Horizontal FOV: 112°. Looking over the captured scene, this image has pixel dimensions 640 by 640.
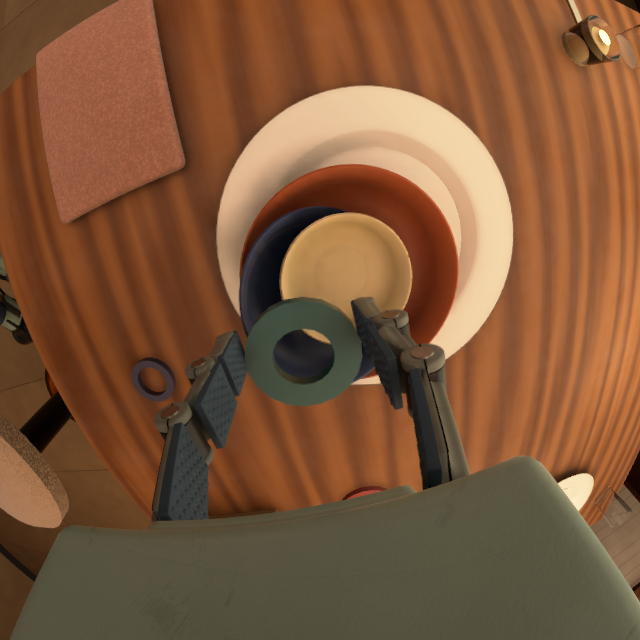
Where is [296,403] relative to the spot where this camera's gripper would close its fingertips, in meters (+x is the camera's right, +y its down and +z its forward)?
(-0.003, 0.036, 0.027)

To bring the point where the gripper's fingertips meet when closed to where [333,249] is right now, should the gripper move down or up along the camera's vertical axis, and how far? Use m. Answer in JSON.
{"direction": "up", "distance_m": 0.072}

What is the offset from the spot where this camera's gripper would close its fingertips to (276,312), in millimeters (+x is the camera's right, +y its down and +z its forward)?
(-12, -19, 5)

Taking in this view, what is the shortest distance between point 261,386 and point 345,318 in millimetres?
65

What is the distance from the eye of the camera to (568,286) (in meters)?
0.317

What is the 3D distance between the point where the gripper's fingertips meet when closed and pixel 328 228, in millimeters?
114

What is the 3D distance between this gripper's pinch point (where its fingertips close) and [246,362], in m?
0.036

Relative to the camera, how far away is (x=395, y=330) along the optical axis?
13.7 centimetres

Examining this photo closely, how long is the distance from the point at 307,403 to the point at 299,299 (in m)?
0.066

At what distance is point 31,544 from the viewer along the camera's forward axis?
182.8cm

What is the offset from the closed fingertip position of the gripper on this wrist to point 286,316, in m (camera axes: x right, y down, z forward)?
(-0.007, -0.017, 0.006)

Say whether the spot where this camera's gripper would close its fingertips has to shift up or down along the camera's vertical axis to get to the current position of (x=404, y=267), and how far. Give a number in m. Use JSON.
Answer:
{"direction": "up", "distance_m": 0.056}

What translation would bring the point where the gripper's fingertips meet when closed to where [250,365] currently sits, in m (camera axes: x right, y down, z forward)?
(-0.029, 0.011, 0.015)

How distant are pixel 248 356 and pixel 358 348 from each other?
0.063 meters

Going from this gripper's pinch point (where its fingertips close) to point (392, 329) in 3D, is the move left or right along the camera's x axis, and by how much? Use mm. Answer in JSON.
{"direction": "right", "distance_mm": 43}

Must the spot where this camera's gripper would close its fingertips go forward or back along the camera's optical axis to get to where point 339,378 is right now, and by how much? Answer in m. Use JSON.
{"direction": "forward", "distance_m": 0.022}

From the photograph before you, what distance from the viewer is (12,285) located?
272 mm

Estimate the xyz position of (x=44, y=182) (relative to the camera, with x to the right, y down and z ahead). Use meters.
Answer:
(-0.294, -0.147, 0.238)

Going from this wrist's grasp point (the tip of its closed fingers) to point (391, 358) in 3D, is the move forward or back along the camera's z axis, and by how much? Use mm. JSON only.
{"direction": "back", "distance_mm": 55}

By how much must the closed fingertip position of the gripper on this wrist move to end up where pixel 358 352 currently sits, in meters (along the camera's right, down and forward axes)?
(0.033, 0.004, 0.017)
